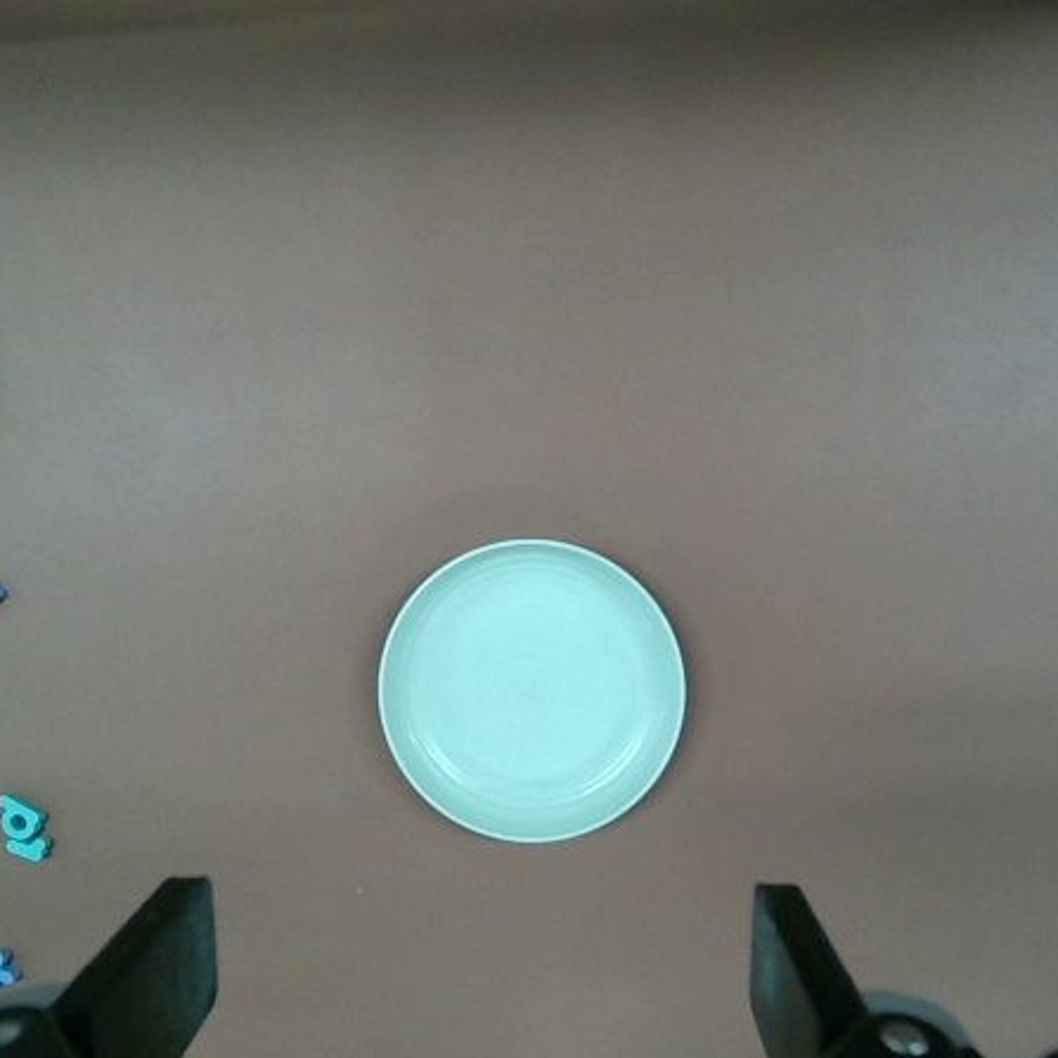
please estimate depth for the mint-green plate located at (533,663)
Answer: 61.1 cm.
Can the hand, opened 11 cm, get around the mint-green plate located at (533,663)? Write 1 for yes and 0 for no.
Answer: 0
